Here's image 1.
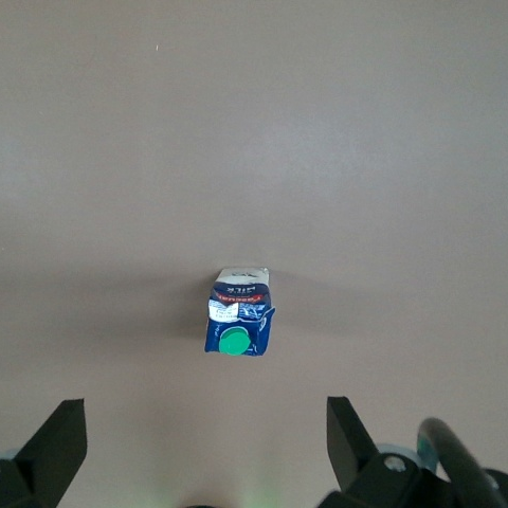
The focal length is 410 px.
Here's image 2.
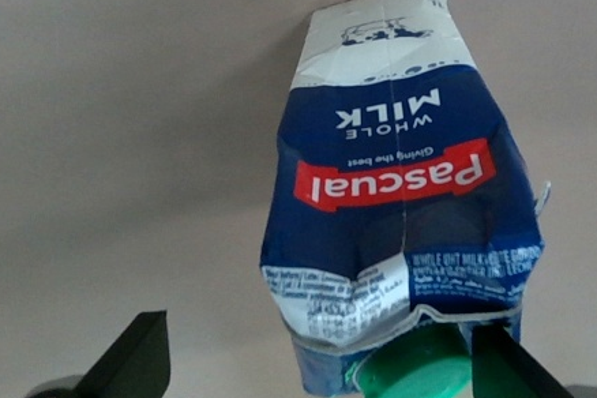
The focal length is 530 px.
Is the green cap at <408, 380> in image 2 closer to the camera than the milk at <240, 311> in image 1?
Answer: Yep
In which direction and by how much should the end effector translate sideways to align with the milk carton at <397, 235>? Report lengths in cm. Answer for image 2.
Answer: 1.9cm to the right
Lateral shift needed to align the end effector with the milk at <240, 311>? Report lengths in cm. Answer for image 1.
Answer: 2.1cm to the right
